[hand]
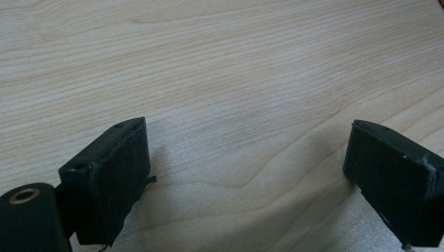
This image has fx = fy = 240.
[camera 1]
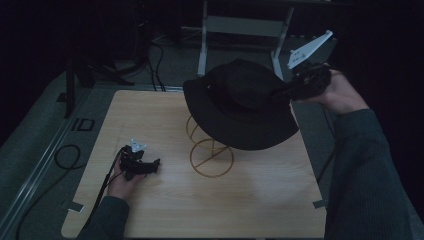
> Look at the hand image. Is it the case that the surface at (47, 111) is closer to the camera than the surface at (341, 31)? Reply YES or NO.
YES.
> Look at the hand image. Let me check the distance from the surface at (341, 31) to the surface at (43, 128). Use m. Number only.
0.190
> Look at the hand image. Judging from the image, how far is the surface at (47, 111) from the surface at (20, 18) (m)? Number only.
0.076
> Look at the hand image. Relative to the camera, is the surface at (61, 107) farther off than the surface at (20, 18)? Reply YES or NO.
NO.
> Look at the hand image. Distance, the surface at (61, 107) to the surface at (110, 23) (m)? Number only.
0.063
